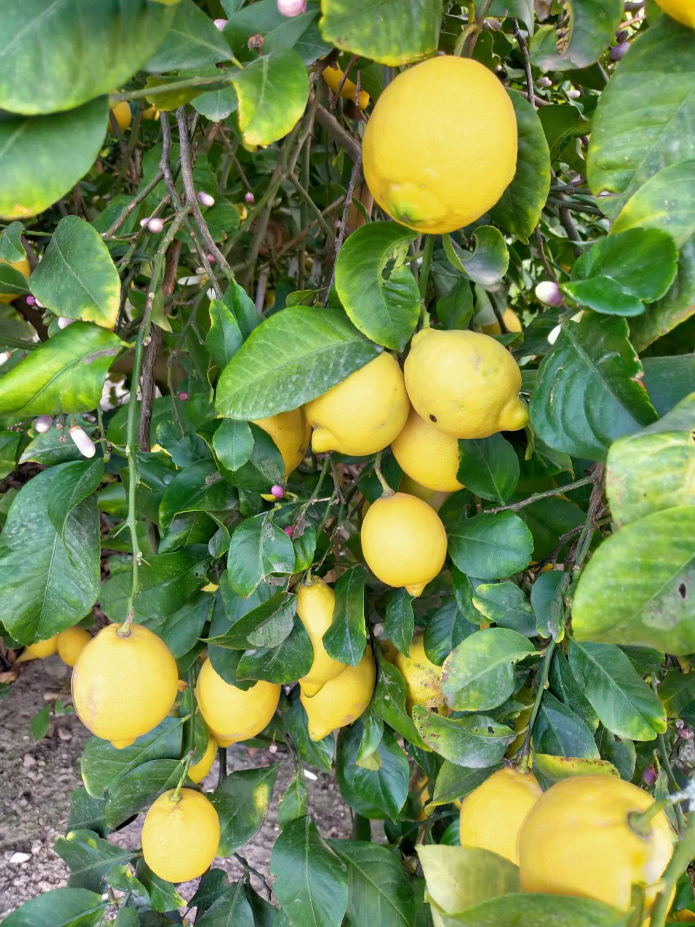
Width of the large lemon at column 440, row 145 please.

~3.0 in

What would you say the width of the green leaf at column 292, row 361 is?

~2.0 in

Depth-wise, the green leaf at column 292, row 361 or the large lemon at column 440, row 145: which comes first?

The large lemon

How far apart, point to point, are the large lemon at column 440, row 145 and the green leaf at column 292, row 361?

~5.6 in

